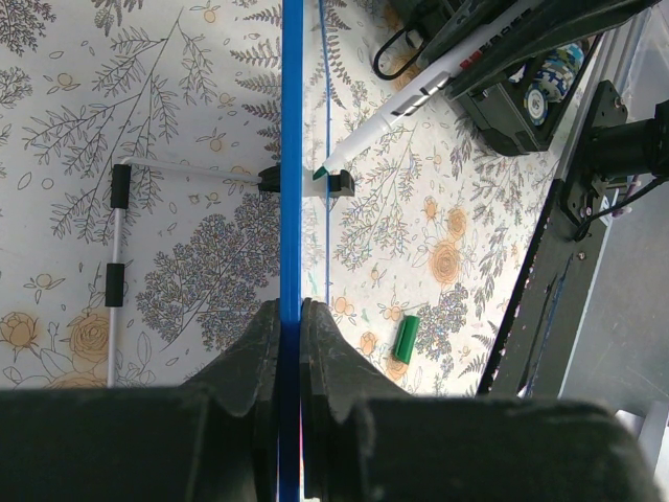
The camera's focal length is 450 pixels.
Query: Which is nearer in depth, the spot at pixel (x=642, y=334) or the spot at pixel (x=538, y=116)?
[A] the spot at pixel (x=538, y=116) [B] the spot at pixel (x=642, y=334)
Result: A
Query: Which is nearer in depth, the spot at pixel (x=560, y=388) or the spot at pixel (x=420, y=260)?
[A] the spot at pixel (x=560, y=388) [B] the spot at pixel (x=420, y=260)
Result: B
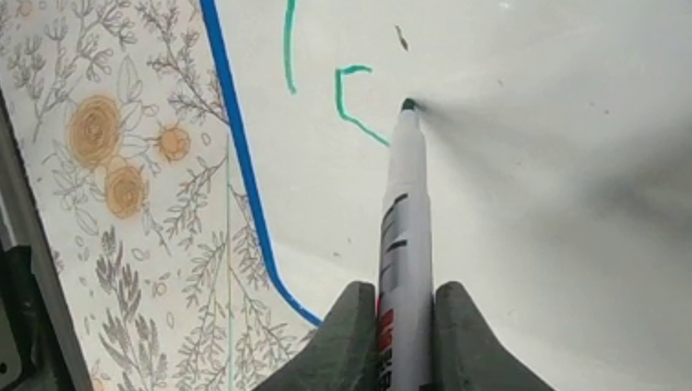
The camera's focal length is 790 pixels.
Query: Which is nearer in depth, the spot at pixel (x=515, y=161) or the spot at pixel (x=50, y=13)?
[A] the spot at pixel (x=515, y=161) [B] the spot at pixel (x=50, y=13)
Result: A
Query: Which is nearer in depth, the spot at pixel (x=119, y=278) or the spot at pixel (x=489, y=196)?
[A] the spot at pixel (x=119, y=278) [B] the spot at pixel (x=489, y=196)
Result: B
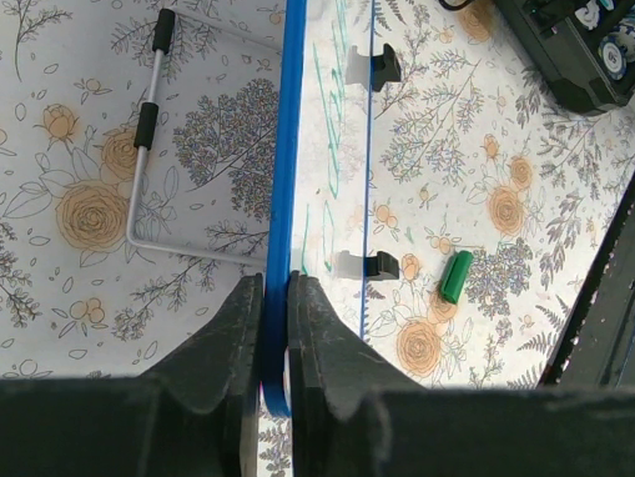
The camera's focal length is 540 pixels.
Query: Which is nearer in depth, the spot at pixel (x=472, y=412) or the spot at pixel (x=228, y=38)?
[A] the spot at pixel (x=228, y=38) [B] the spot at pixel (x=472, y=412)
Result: B
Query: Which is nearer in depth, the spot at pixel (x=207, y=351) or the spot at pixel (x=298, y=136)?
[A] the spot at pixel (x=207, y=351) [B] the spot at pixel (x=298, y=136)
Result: A
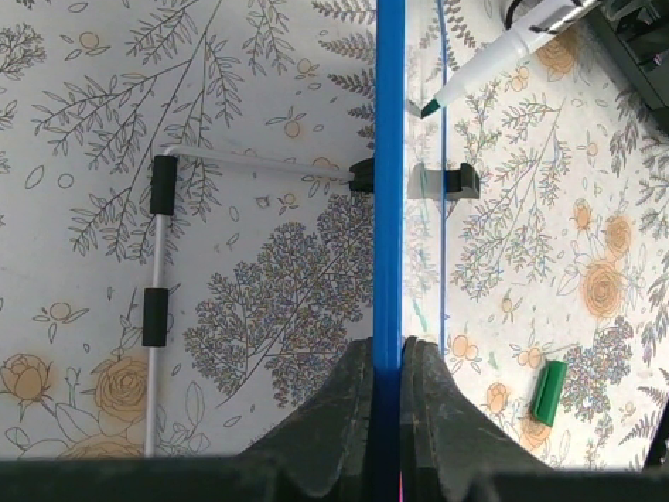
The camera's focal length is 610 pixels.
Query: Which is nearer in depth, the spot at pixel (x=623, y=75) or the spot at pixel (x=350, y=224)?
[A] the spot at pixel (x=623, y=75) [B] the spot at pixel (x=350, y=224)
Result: B
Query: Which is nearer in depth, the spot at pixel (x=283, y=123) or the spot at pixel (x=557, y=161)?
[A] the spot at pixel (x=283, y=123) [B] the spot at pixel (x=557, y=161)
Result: A
